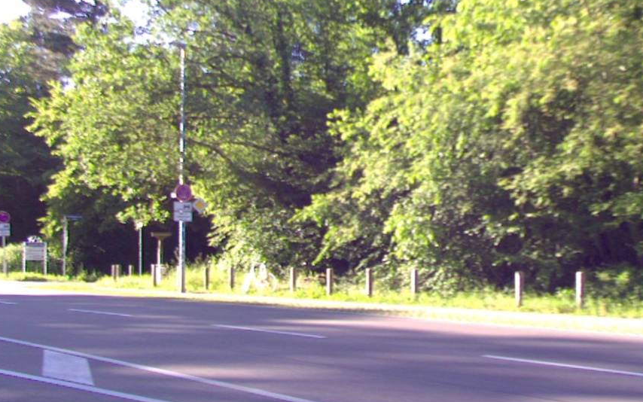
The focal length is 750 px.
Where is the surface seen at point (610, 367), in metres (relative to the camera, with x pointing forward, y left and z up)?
(8.29, -3.33, -1.86)

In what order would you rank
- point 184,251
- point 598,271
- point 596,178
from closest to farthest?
point 596,178
point 598,271
point 184,251

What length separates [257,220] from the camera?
34.5m

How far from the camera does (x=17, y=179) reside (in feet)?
161

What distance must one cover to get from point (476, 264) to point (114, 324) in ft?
28.6

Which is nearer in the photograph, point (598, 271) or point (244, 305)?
point (598, 271)

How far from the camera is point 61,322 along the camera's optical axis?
16322mm

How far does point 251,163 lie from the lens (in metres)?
32.9

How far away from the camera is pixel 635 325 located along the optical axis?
13.8 metres

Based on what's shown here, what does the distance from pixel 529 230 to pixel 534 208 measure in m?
1.54

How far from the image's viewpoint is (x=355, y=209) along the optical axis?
2168 centimetres

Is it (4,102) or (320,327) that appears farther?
(4,102)

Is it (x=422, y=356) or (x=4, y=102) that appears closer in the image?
(x=422, y=356)

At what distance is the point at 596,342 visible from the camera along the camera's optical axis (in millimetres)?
10433

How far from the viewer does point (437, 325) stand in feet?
44.1

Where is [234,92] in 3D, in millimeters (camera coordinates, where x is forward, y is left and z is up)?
(30936, 3401, 4196)

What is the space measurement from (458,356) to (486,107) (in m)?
9.56

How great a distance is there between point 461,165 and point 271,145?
9.48 meters

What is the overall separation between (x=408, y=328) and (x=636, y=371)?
5.53 m

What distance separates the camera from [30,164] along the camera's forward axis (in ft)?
164

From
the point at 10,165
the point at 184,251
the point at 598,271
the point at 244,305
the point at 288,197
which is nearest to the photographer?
the point at 598,271

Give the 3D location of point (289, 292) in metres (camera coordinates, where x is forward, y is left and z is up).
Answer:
(23.23, 0.93, -2.75)

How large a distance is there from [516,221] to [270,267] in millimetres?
13921
